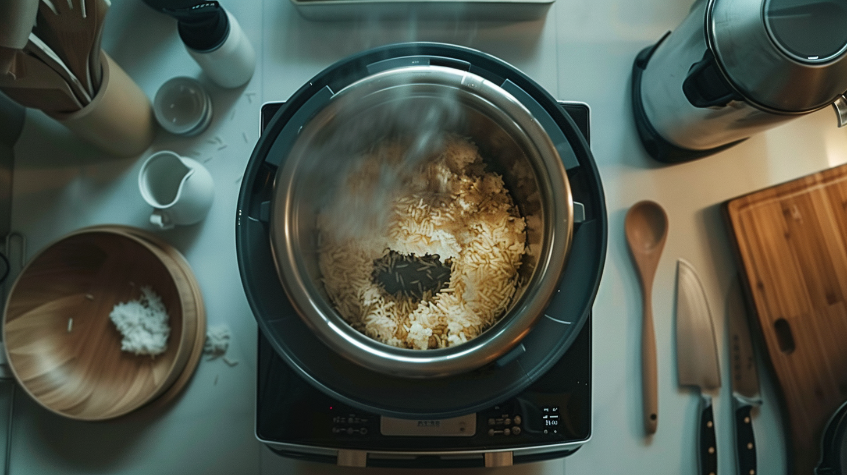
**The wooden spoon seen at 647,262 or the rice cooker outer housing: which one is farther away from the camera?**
The wooden spoon

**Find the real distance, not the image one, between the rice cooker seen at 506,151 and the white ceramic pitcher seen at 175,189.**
Around 39.9 cm

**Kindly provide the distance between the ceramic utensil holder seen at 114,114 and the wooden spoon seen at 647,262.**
Around 63.6 cm

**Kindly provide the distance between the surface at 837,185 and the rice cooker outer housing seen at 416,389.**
Around 56.0 cm

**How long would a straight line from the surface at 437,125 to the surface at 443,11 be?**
Around 21.7 cm

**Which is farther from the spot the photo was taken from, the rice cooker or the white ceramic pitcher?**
The white ceramic pitcher

